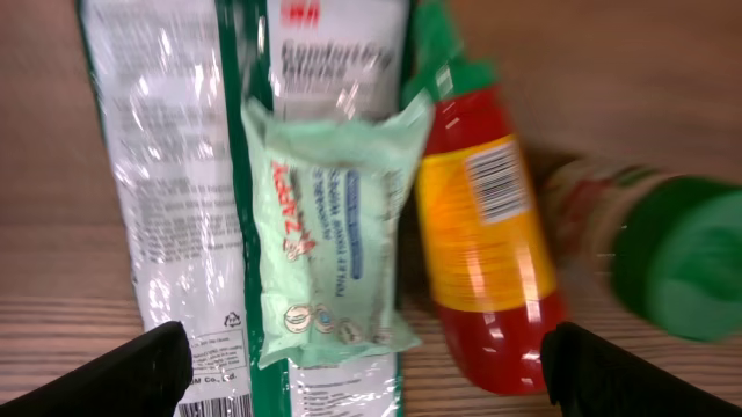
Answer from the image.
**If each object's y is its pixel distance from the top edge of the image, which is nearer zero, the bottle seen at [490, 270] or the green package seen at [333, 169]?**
the green package

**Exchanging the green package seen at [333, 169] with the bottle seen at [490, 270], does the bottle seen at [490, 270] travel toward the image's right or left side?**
left

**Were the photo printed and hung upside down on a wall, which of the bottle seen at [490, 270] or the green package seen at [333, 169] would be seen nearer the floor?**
the green package

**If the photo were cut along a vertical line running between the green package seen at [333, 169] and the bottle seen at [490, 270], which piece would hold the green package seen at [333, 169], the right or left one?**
left

